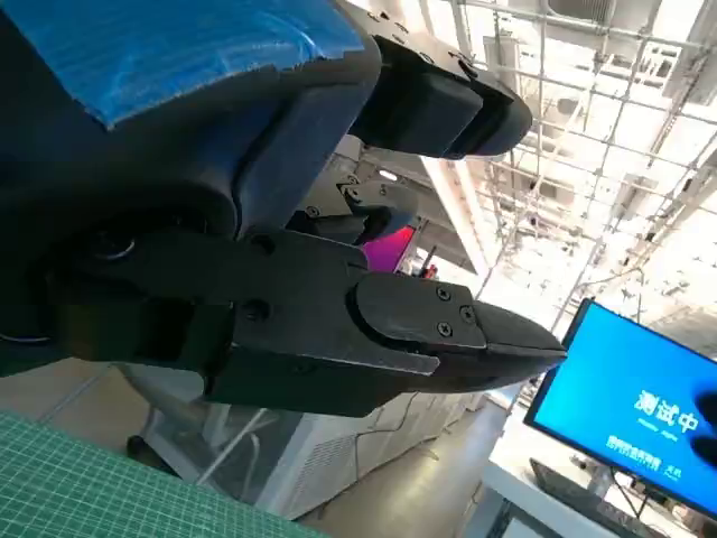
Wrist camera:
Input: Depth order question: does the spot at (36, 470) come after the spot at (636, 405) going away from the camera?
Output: No
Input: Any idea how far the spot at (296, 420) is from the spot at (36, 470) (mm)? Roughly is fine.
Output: My estimate is 1303 mm.
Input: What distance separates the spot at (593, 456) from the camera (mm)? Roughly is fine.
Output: Approximately 1003 mm.
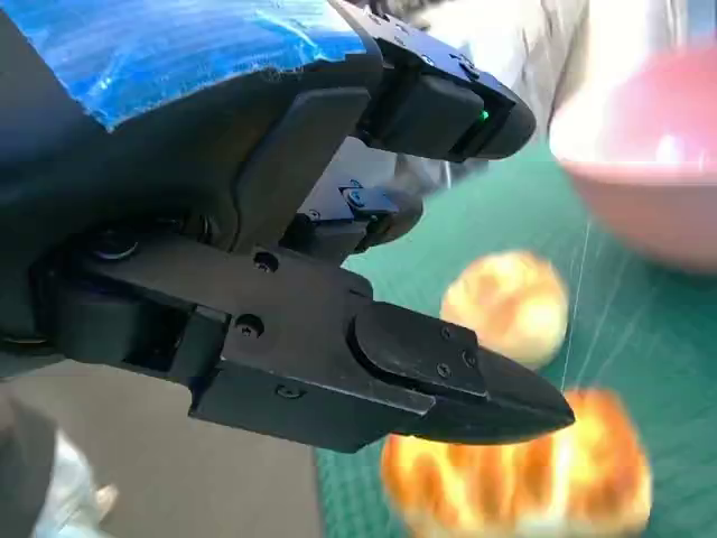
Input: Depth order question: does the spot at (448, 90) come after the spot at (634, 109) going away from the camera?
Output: No
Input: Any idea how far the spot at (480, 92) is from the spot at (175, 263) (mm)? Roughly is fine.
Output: My estimate is 93 mm.
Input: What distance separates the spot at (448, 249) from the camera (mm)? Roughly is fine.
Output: Approximately 405 mm.
